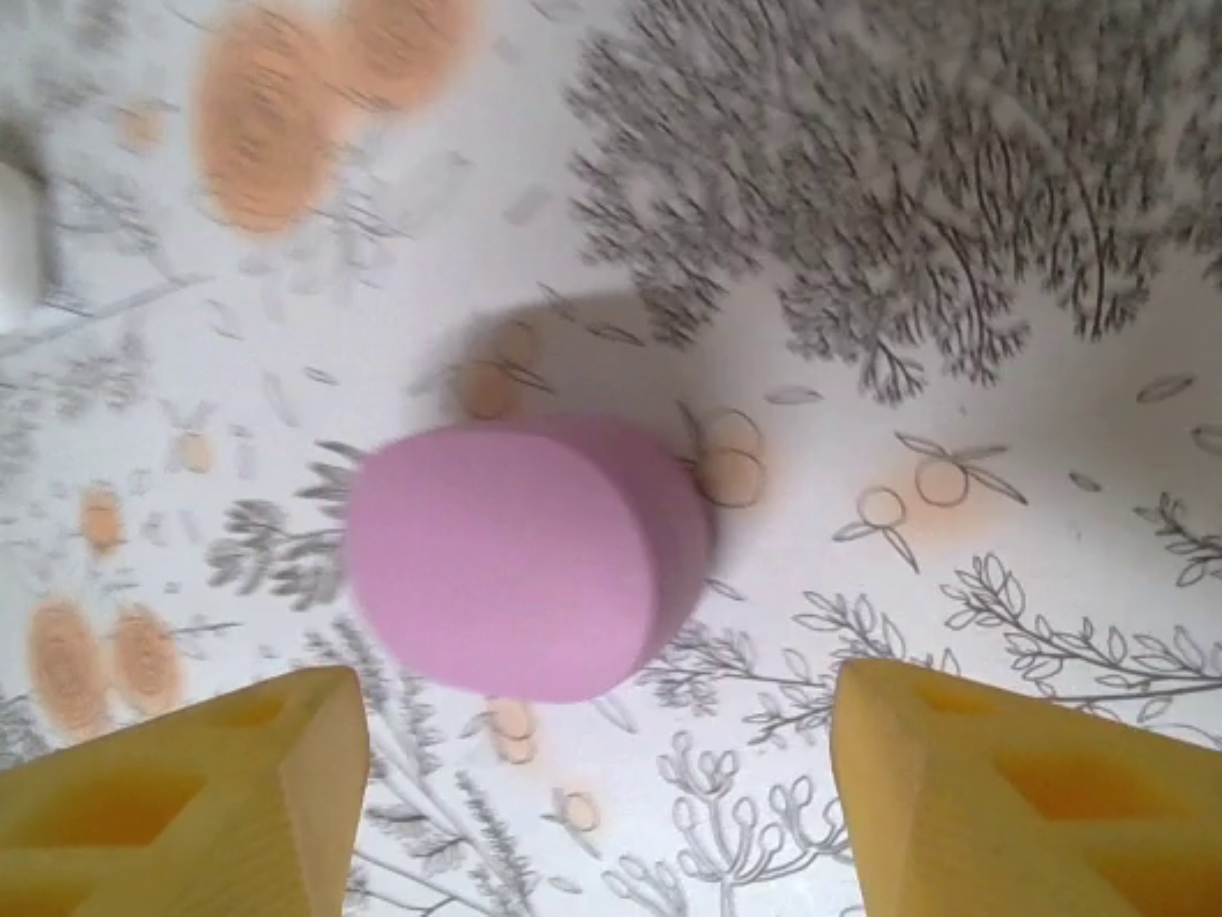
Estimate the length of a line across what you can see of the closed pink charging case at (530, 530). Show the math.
Physical span ≈ 4.1 cm
Endpoints: (530, 421), (530, 701)
Span in pixels = 701 - 421 = 280 px
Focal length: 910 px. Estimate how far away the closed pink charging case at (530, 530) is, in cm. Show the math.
Depth = focal length * physical span / span in pixels = 910 * 4.1 / 280 = 13.3 cm
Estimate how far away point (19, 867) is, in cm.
5.8
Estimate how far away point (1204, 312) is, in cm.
10.3
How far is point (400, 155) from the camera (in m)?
0.166
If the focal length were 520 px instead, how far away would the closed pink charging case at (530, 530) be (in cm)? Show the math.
Depth = focal length * physical span / span in pixels = 520 * 4.1 / 280 = 7.6 cm
